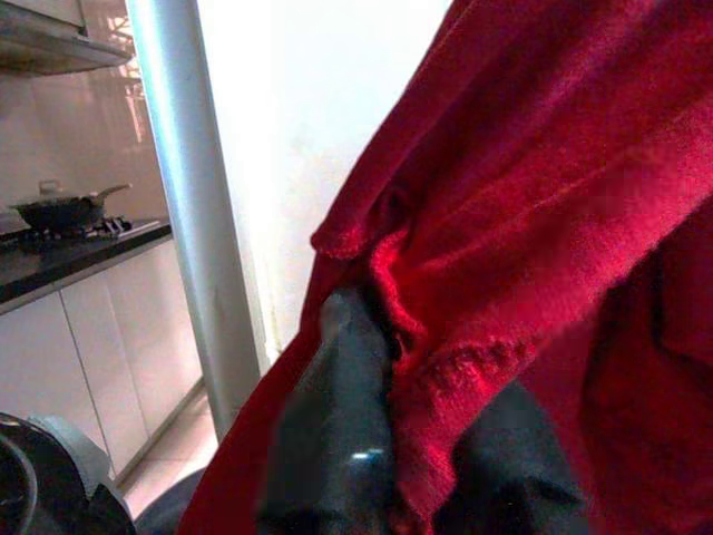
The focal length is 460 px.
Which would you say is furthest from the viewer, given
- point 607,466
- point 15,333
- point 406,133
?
point 15,333

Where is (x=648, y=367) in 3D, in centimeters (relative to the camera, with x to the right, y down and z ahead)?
(6.7, 2.3, 10.5)

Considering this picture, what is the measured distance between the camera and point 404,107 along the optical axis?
0.08 meters

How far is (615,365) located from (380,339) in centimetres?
7.1

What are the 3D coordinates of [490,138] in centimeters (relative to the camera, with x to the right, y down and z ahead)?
(2.2, -2.2, 7.6)

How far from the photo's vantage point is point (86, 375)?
1042 millimetres

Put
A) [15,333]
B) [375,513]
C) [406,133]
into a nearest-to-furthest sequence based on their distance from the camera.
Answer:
[375,513] < [406,133] < [15,333]

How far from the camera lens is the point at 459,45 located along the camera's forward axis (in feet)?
0.24

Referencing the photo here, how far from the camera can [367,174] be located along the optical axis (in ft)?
0.28

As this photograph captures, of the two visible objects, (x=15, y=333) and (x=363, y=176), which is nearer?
(x=363, y=176)

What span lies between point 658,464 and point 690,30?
0.10 metres

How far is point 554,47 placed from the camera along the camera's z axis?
6.8 centimetres

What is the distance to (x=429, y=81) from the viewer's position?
76 mm

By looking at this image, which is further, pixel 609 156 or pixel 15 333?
pixel 15 333

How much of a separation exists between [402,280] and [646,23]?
0.171ft

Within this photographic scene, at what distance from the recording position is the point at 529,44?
0.228ft

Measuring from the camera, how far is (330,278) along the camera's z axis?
0.315ft

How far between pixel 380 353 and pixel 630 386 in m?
0.08

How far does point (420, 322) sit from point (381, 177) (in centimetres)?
2.8

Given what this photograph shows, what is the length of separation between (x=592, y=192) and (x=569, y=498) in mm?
38

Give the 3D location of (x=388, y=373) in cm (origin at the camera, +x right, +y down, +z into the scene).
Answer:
(0.4, 1.5, 6.4)

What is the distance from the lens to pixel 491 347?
5.7cm

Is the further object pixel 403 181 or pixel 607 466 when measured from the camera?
pixel 607 466
